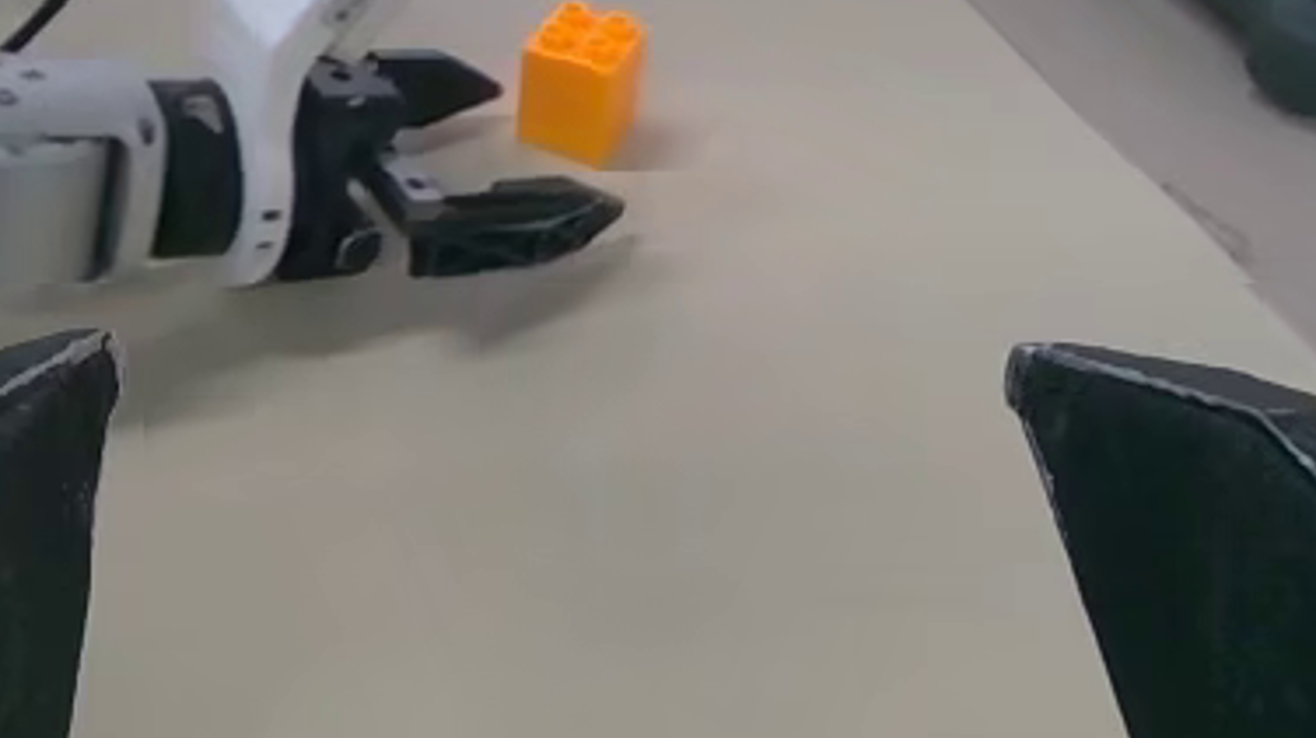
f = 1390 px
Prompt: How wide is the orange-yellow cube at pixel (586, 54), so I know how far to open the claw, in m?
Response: ~0.038 metres

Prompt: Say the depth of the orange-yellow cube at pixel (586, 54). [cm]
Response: ~43.7 centimetres

